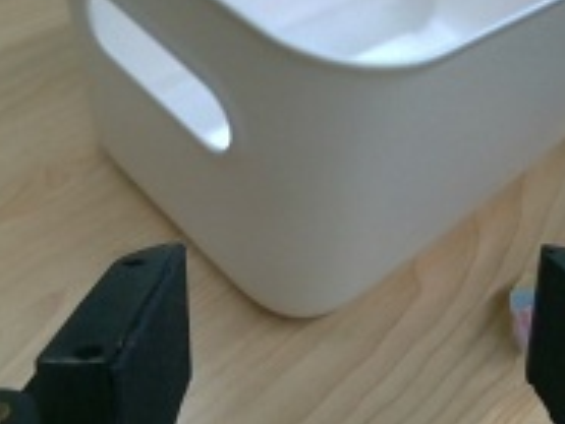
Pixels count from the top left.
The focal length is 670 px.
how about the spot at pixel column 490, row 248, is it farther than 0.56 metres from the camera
no
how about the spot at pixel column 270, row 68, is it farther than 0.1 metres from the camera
yes
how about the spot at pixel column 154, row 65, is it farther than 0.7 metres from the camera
no
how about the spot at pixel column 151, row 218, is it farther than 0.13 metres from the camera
yes
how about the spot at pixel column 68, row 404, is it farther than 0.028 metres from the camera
yes
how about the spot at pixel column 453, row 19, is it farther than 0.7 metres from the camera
no
